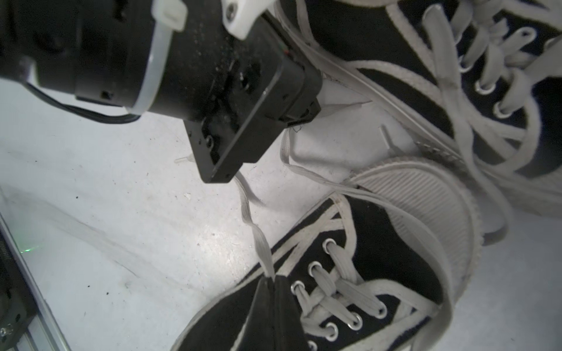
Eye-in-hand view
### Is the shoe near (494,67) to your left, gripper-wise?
no

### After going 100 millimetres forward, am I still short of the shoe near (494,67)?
no

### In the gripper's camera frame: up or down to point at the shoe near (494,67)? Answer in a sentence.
Nudge it up.

